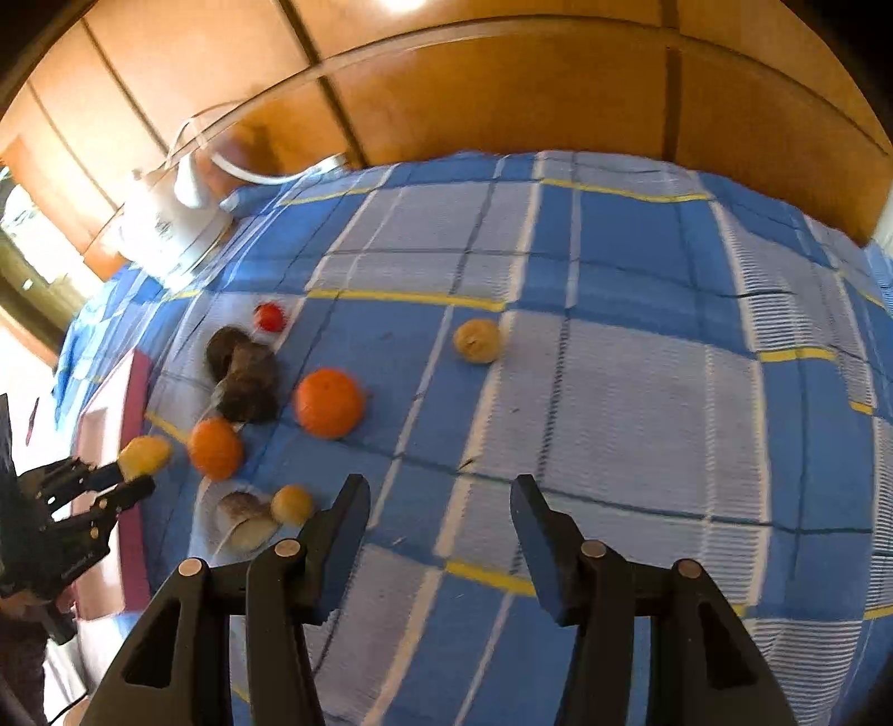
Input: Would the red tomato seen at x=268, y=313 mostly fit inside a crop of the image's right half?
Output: no
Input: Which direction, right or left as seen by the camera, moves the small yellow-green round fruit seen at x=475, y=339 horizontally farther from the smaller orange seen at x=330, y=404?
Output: right
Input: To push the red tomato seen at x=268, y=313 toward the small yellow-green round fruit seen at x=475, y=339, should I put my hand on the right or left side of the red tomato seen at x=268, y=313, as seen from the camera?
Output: left
